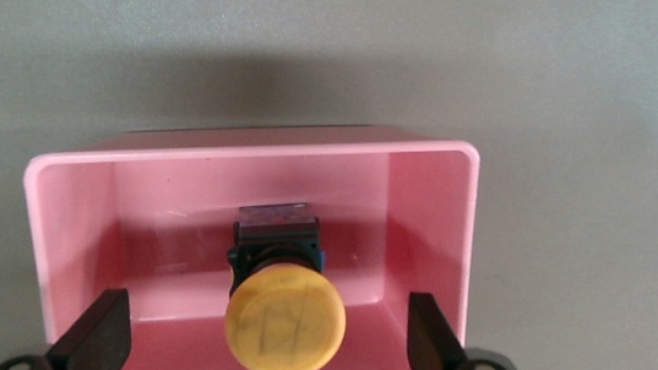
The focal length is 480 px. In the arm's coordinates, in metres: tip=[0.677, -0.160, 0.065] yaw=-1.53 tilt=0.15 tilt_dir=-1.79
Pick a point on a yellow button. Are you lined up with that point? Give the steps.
Yellow button: pixel (286, 313)
Spot straight below the gripper: (273, 304)
Error right in the image: about 0.002 m
Error up in the image: about 0.007 m
Image right, in the arm's axes = (cos(yaw), sin(yaw)) = (cos(-1.53), sin(-1.53)) = (0.041, -0.999)
Image up, in the arm's axes = (-sin(yaw), cos(yaw)) = (0.999, 0.041)
Move = error right * image right + error up * image up = 0.002 * (0.041, -0.999) + 0.007 * (0.999, 0.041) = (0.007, -0.002) m
Goal = tip + move = (0.677, -0.160) + (0.007, -0.002) = (0.684, -0.162) m
Length of the move = sqrt(0.007^2 + (-0.002)^2) = 0.007 m
Lined up (within 0.02 m)? 0.007 < 0.02, so yes
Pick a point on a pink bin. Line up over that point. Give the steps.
Pink bin: pixel (134, 212)
Spot straight below the gripper: (273, 304)
Error right in the image: about -0.057 m
Error up in the image: about 0.015 m
Image right, in the arm's axes = (cos(yaw), sin(yaw)) = (cos(-1.53), sin(-1.53)) = (0.041, -0.999)
Image up, in the arm's axes = (-sin(yaw), cos(yaw)) = (0.999, 0.041)
Move = error right * image right + error up * image up = -0.057 * (0.041, -0.999) + 0.015 * (0.999, 0.041) = (0.013, 0.058) m
Goal = tip + move = (0.677, -0.160) + (0.013, 0.058) = (0.690, -0.102) m
Length of the move = sqrt(0.013^2 + 0.058^2) = 0.059 m
Lined up before moving (within 0.02 m)? 0.059 >= 0.02, so no
